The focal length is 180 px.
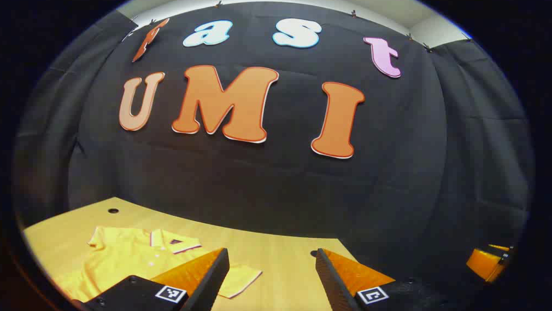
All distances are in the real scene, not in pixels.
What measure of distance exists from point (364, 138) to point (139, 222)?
0.95m

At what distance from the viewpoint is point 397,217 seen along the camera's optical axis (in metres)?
0.57

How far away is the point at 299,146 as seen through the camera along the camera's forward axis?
61.8 centimetres

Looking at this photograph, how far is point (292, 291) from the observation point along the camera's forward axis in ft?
1.10

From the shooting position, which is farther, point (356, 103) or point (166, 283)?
point (356, 103)

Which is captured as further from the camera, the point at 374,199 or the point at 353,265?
the point at 374,199

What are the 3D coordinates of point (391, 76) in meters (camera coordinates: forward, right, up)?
(0.547, 0.479, 0.397)

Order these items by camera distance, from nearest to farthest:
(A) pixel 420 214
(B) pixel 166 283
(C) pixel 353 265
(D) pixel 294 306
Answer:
(B) pixel 166 283 < (C) pixel 353 265 < (D) pixel 294 306 < (A) pixel 420 214

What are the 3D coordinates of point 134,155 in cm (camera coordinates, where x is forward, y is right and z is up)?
(63.0, -66.4, 2.4)

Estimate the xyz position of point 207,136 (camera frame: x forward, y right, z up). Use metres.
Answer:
(0.615, -0.254, 0.087)

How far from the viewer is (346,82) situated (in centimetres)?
57.7

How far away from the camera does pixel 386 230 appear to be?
576 millimetres

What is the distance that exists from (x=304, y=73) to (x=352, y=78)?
18.5 cm

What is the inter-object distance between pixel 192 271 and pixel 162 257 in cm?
45.3

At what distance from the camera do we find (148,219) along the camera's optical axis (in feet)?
1.80

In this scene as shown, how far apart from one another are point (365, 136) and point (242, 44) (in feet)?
2.15

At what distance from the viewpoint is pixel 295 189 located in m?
0.63

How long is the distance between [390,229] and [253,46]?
3.463ft

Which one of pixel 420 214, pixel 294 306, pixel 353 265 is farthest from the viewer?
pixel 420 214

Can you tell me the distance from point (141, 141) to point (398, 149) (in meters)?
1.08

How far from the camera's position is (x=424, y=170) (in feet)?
1.74

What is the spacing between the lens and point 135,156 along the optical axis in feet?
2.07

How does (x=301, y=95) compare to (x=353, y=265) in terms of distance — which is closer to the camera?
(x=353, y=265)
